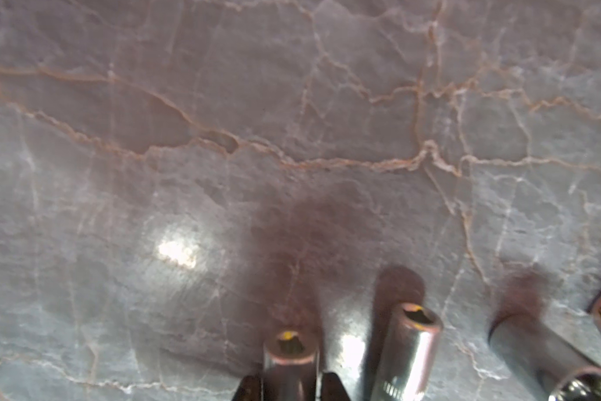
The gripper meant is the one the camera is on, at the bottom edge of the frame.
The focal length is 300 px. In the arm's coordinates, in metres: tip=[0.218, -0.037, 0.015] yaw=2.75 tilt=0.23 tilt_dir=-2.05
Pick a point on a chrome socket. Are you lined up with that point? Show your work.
Chrome socket: at (289, 397)
Spot straight below the gripper: (290, 388)
Offset right in the image ≈ -0.001 m
Offset up in the image ≈ 0.005 m, after correcting for the viewing angle (in raw pixels, the point is below the landing spot)
Image right, in the arm's axes = (cos(yaw), sin(yaw)) = (cos(2.75), sin(2.75)) = (-0.924, 0.382)
Image up, in the arm's axes = (-sin(yaw), cos(yaw)) = (-0.382, -0.924)
Move = offset right × image right + offset up × image up = -0.001 × (-0.924, 0.382) + 0.005 × (-0.382, -0.924) = (-0.001, -0.005) m
New position = tip + move = (0.218, -0.037) + (-0.001, -0.005) = (0.217, -0.042) m
Length of the move = √((-0.001)² + (-0.005)²) = 0.005 m
Lined up (within 0.02 m)? 0.005 < 0.02, so yes
